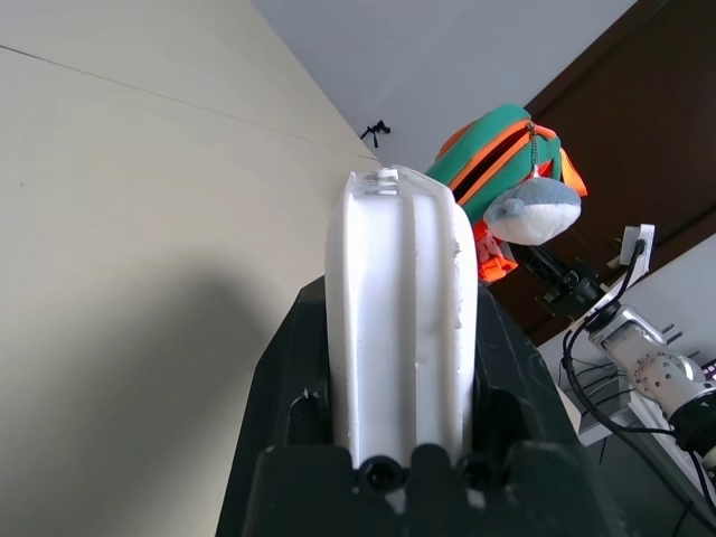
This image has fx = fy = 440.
### Does the point at column 534, row 266 appear deeper in the image than the case @ column 397, row 314?
Yep.

### Does the point at column 235, row 423 appear deeper in the image than the point at column 357, row 317?
Yep.

### What depth would a depth sensor at the camera report for the point at column 357, row 212? Roughly is fine.
9 centimetres.

### depth of the point at column 534, row 360
Roughly is fine.
9 centimetres.

### Tell me how far into the scene the point at column 467, row 399 sits, measured from the camera. Roughly is fine.
8 centimetres.

### Estimate the distance that separates the point at column 467, row 399 and the point at column 534, row 266. Roughly is fine.
49 centimetres.

### the camera and the point at column 350, row 359 less than 13 centimetres apart?
Yep.

